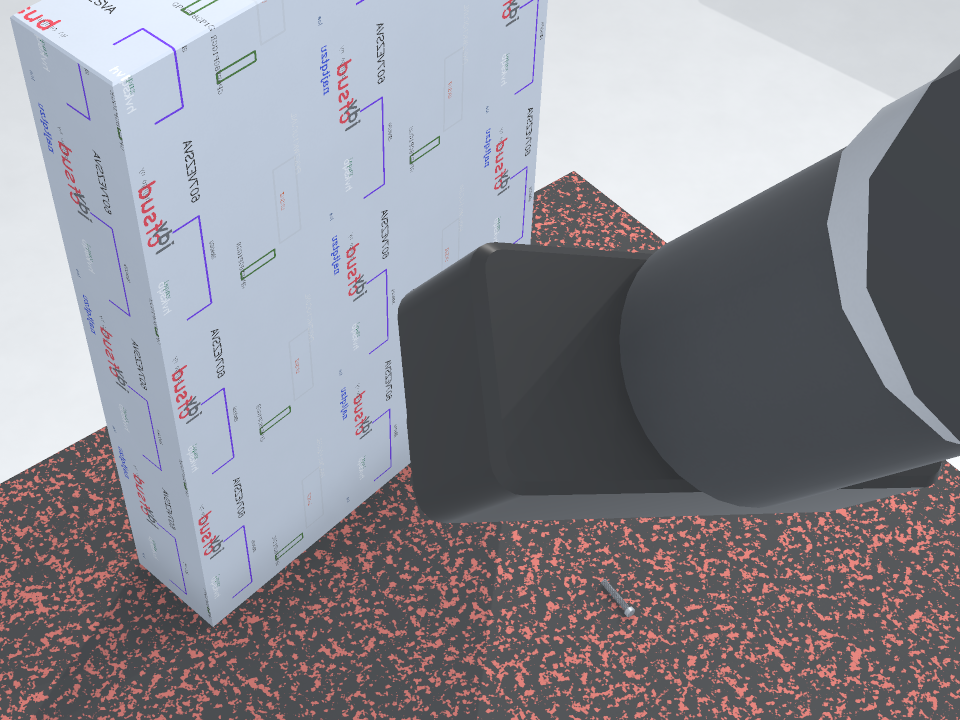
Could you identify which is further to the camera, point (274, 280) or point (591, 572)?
point (591, 572)

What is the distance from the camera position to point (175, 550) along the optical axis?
25.63 inches

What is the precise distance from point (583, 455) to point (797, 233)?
74mm

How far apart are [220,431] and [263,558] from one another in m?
0.10

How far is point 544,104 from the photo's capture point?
209.6cm

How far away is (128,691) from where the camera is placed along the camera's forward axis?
65.2cm

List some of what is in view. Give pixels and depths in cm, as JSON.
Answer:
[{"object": "box", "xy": [269, 242], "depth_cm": 55.6}]

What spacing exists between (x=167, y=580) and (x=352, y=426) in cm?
10.7

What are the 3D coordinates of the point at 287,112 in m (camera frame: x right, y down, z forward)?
(-0.066, -0.084, 0.525)

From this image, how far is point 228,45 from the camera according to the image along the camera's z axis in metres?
0.48

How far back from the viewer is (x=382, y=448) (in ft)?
2.32

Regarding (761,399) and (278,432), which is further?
(278,432)

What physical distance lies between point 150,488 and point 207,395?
7.3cm

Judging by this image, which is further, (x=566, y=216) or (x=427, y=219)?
(x=566, y=216)

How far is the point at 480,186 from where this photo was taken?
0.65 metres

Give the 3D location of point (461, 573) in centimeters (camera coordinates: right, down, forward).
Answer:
(-0.8, 9.7, 69.7)

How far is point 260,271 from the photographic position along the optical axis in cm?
56.1

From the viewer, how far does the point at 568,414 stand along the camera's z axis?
1.153 ft
